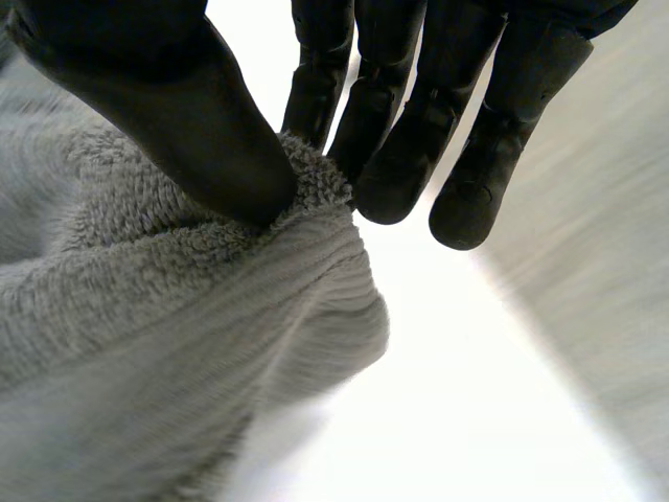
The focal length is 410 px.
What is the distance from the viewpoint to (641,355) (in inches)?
19.39

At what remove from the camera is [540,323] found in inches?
22.93

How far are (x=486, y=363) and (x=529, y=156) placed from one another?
0.323 m

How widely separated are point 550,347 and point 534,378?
0.073 m

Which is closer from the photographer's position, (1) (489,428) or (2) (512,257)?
(1) (489,428)

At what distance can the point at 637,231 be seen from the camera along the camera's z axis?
507 mm

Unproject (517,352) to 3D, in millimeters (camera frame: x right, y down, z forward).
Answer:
(246, 138, 539)

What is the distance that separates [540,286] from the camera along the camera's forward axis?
1.926 feet

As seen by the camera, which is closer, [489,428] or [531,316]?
[489,428]

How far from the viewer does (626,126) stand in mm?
524

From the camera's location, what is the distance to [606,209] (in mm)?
533

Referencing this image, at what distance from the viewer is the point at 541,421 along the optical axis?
1.535 feet

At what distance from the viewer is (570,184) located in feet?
1.869

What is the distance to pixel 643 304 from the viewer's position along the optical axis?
0.495 metres

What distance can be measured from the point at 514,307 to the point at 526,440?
0.221m

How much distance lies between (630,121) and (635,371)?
1.027ft

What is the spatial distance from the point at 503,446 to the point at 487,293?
9.38 inches

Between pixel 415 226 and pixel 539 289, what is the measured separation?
7.80 inches

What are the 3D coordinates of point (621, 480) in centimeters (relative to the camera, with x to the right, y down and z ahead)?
(33.5, 26.8, 47.0)

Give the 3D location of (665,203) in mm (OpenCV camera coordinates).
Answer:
(400, -53, 488)
